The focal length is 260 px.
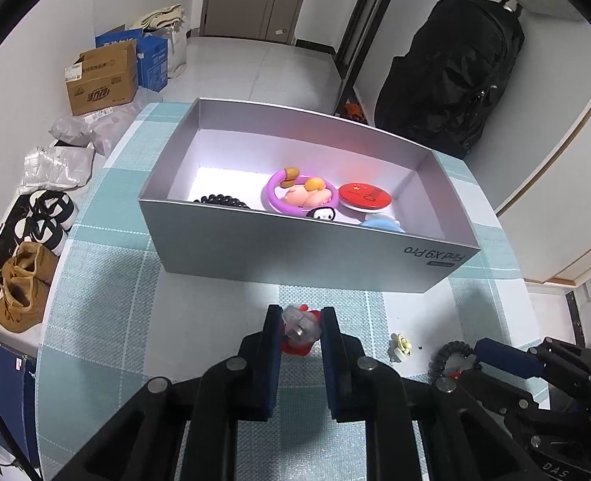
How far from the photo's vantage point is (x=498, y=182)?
37.7cm

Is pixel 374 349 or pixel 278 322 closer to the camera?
pixel 278 322

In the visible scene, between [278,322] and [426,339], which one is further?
[426,339]

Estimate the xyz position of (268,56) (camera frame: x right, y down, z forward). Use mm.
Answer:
(-196, -1328, 1508)

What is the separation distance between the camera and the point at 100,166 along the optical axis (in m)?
0.67

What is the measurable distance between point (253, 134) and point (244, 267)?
9.6cm

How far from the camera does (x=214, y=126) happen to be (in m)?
0.16

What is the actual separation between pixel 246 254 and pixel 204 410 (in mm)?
79

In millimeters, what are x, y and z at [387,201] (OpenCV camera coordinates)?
(70, -30, 187)

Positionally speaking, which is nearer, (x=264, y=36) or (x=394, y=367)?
(x=394, y=367)

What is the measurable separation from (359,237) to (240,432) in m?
0.11

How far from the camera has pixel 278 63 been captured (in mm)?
1449

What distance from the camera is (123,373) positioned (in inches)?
3.93

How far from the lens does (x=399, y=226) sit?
0.21 metres

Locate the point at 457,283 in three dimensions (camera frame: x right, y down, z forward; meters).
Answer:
(0.138, 0.036, 0.187)

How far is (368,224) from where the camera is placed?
0.600 ft

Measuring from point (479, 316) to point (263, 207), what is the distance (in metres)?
0.20

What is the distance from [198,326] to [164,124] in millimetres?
200

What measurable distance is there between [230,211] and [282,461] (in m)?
0.12

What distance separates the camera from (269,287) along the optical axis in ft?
0.49

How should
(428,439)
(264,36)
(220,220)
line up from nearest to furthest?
(428,439), (220,220), (264,36)

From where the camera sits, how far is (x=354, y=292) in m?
0.16

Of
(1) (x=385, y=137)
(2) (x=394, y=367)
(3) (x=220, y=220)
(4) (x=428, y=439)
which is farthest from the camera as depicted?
(1) (x=385, y=137)
